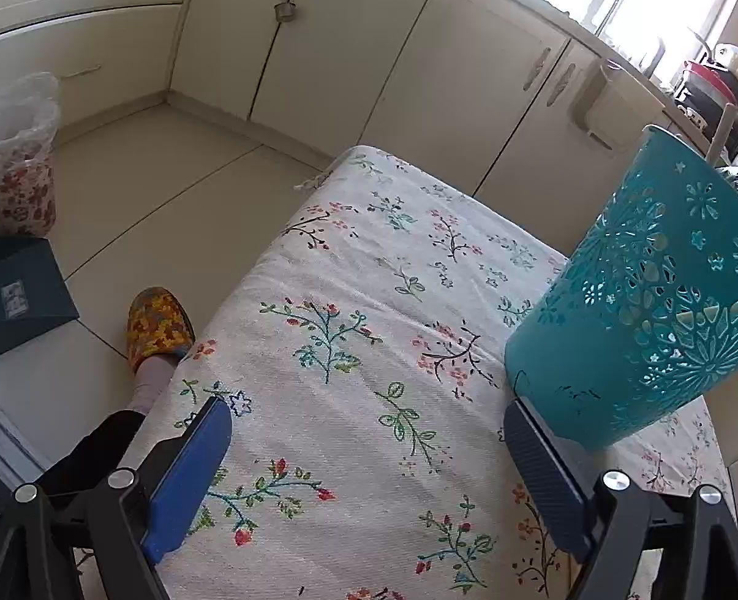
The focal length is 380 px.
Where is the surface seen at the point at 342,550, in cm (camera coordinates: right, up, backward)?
(-0.9, -8.7, -11.0)

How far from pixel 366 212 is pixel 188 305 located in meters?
0.527

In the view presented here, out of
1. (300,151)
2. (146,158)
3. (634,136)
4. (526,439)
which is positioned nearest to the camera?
(526,439)

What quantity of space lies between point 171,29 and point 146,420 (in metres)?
1.311

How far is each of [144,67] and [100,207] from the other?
565mm

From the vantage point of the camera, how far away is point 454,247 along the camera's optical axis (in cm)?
27.8

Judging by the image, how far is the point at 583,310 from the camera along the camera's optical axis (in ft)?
0.532

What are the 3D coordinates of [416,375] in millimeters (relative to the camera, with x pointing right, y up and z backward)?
(23, -37, -180)

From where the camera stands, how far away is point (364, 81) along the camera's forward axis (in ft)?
3.034

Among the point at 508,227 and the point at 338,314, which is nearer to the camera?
the point at 338,314

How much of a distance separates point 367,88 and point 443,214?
0.819m

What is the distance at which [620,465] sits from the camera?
197 millimetres

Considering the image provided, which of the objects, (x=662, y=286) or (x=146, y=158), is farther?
(x=146, y=158)

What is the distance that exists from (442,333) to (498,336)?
0.047m

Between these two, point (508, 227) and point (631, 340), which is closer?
point (631, 340)

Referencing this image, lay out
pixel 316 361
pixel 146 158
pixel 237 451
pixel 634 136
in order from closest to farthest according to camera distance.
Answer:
pixel 237 451 → pixel 316 361 → pixel 634 136 → pixel 146 158

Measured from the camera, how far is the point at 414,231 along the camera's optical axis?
26.8 centimetres

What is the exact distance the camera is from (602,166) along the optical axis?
0.865 m

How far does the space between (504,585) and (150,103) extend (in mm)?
1468

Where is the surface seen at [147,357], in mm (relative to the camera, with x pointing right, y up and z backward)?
(-309, -81, -457)

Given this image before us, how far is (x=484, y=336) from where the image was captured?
225mm

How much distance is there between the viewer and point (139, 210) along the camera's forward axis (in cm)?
75.1

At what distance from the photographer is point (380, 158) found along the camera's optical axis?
324 millimetres
